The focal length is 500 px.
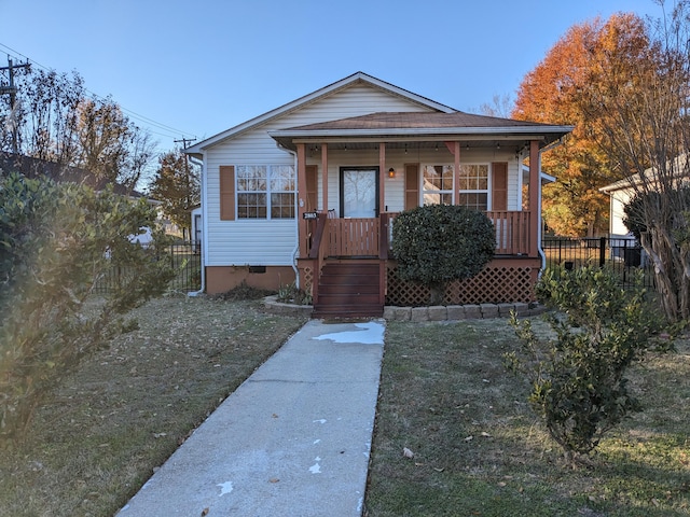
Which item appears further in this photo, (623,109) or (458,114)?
(458,114)

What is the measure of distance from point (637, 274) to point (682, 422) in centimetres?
113

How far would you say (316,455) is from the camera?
319 cm

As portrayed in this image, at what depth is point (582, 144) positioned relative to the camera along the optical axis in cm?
2209

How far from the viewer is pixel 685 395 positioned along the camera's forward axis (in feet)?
13.9

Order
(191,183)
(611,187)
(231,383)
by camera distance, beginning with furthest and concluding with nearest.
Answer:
(191,183)
(611,187)
(231,383)

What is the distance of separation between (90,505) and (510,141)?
363 inches

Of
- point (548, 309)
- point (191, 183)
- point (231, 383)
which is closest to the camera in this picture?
point (231, 383)

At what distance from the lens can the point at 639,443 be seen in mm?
3316

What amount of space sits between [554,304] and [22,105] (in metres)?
13.1

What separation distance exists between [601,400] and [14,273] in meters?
3.43

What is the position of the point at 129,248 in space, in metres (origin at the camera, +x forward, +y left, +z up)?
(3.43, 1.49, 0.07)

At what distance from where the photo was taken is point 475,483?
2.81 metres

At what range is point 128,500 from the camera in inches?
106

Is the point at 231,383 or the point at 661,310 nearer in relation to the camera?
the point at 231,383

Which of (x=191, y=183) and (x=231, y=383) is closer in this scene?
(x=231, y=383)

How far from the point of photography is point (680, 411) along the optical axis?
3883 millimetres

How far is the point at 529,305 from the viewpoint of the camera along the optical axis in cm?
870

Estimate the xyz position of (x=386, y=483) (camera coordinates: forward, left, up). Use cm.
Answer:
(283, -24, -128)

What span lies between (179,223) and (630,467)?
119 feet

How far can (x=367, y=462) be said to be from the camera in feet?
10.1

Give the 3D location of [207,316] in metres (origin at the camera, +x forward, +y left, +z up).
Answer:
(8.67, 2.40, -1.01)

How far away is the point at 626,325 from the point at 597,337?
0.18 metres
